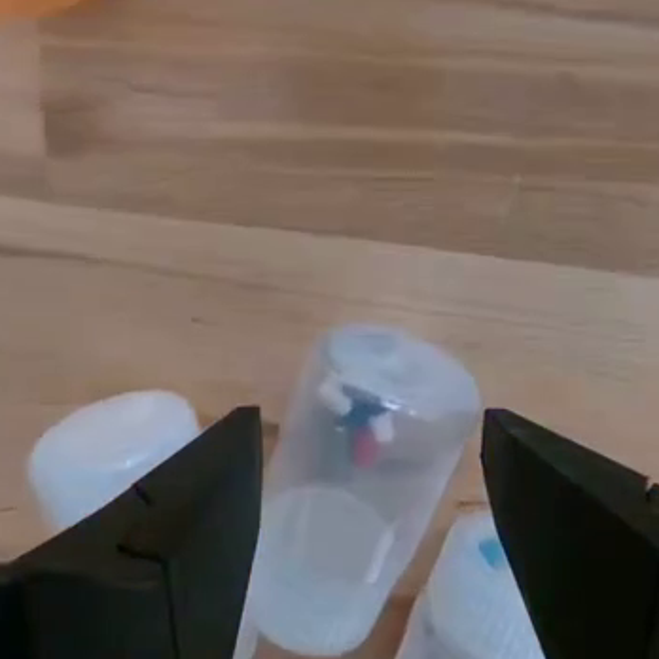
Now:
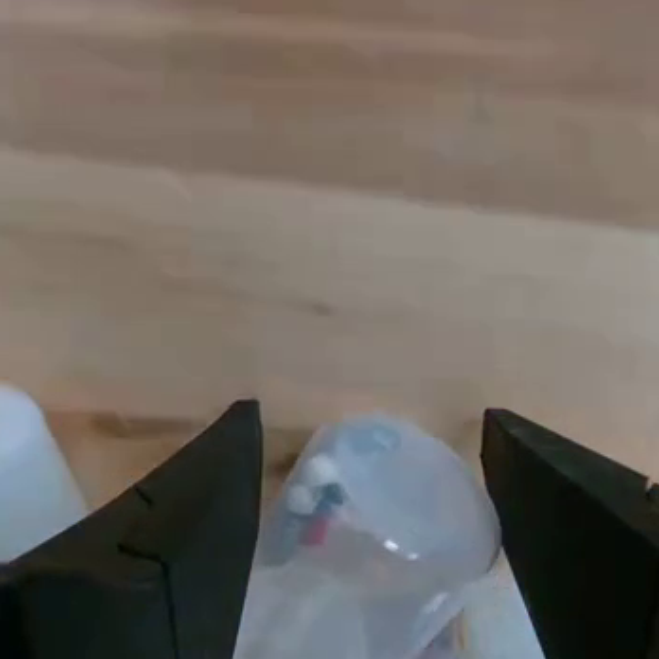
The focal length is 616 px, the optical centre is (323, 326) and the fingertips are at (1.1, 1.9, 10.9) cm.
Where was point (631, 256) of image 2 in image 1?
[658, 298]
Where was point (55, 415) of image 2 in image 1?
[205, 415]
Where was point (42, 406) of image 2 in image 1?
[195, 408]
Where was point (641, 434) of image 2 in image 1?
out of view
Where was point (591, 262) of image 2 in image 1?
[624, 303]
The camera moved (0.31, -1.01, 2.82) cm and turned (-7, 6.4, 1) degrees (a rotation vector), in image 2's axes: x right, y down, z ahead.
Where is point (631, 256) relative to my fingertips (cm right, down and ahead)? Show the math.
In image 1: (658, 298)
Lens distortion: small
With the camera's turn undone = (658, 298) rotated by (7, -6.4, -1) degrees = (576, 220)
Parallax in x = 576 - 631 = -55 px
Pixels from centre = 576 - 323 = 253 px
Depth = (focal length · move right - pixels from centre · move ahead) / parallax = (616 · 0.31 - 253 · 2.82) / (-55) = (190.96 - 713.46) / (-55) = -522.5 / (-55) = 9.5 cm
Right of the camera = (x - centre x) · depth / focal length = (631 - 323) · 9.5 / 616 = 4.8 cm
Down from the camera = (y - centre y) · depth / focal length = (256 - 326) · 9.5 / 616 = -1.1 cm
Offset = (right, down, depth) - fingertips = (4.8, -1.1, 9.5) - (1.1, 1.9, 10.9) = (3.7, -3.0, -1.4) cm
Between the fingers? no
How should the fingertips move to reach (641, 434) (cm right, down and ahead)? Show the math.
In image 1: out of view, so can't triangulate
Depth by eye ≈ 11.1 cm
Right of the camera = (x - centre x) · depth / focal length = (641 - 323) · 11.1 / 616 = 5.7 cm
Down from the camera = (y - centre y) · depth / focal length = (434 - 326) · 11.1 / 616 = 1.9 cm
Offset = (right, down, depth) - fingertips = (5.7, 1.9, 11.1) - (1.1, 1.9, 10.9) = (4.6, 0.0, 0.2) cm
Between the fingers? maybe
